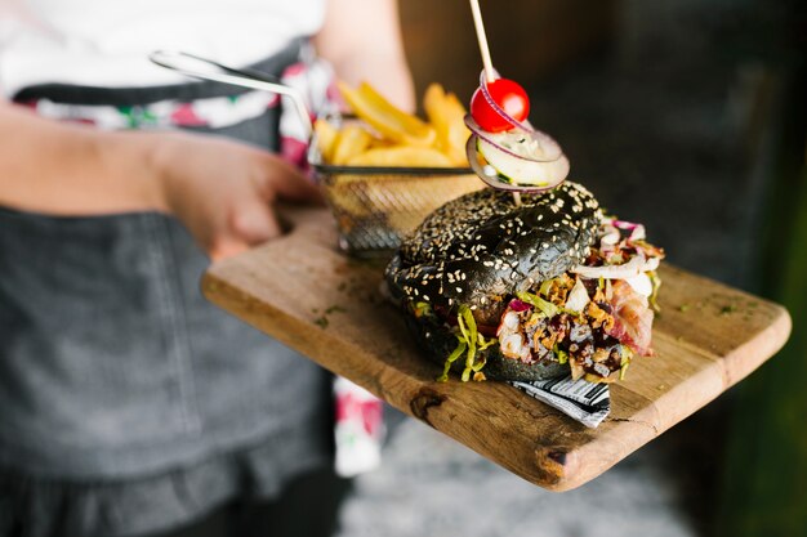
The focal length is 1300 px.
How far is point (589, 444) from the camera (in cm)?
58.2
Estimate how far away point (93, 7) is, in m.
0.844
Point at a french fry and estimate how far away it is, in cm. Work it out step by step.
Position in the image: (401, 157)
Opposite edges: (347, 161), (447, 157)
Size in the image = √((447 − 347)² + (161 − 157)²) = 100 px
True size ≈ 5.6 cm
Distance from the camera = focal length × true size / size in the image = 1300 × 5.6 / 100 = 72.8 cm
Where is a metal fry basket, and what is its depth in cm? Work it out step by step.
Position in the image: (386, 200)
Opposite edges: (330, 206), (484, 184)
Size in the image = √((484 − 330)² + (206 − 184)²) = 156 px
True size ≈ 8.9 cm
Distance from the camera = focal length × true size / size in the image = 1300 × 8.9 / 156 = 74.2 cm
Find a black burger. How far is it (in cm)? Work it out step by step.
Position in the image: (529, 287)
Opposite edges: (387, 277), (652, 295)
Size in the image = √((652 − 387)² + (295 − 277)²) = 266 px
True size ≈ 12.9 cm
Distance from the camera = focal length × true size / size in the image = 1300 × 12.9 / 266 = 63.0 cm
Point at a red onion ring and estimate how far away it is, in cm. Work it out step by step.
Position in the image: (495, 174)
Opposite edges: (466, 155), (549, 189)
Size in the image = √((549 − 466)² + (189 − 155)²) = 90 px
True size ≈ 4.5 cm
Distance from the camera = focal length × true size / size in the image = 1300 × 4.5 / 90 = 65.0 cm
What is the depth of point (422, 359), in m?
0.663
